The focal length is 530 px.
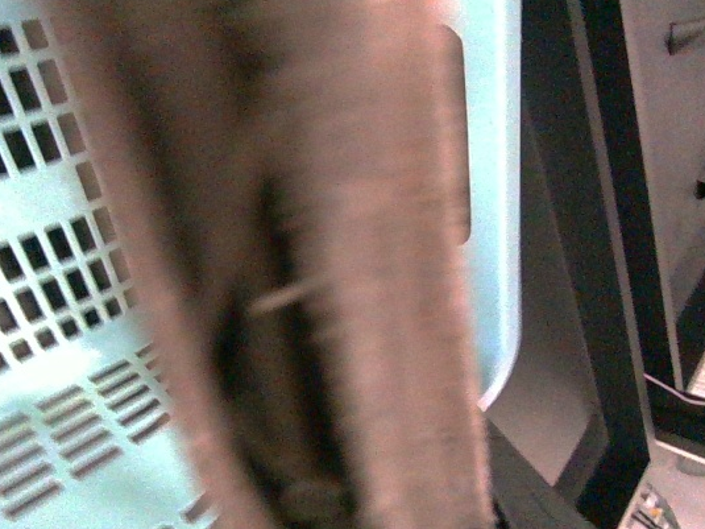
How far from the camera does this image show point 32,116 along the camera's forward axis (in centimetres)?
26.9

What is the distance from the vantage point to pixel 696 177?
1.04 metres

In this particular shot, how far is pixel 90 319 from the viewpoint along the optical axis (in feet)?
0.99

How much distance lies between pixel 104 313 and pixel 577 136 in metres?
0.51

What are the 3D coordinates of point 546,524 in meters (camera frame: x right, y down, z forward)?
(0.025, 0.033, 0.067)

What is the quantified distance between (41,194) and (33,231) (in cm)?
2.0

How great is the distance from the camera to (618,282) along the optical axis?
2.213 ft

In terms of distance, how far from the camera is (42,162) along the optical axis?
0.905 ft

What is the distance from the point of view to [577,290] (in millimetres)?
724

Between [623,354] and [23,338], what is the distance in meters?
0.74

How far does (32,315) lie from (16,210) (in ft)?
0.19

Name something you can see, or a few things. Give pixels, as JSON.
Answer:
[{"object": "blurred handle", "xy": [319, 282]}]

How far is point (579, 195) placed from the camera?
2.049 ft

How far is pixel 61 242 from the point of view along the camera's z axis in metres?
0.29

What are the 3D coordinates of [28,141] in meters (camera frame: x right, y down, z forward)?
(-0.169, -0.064, 0.270)
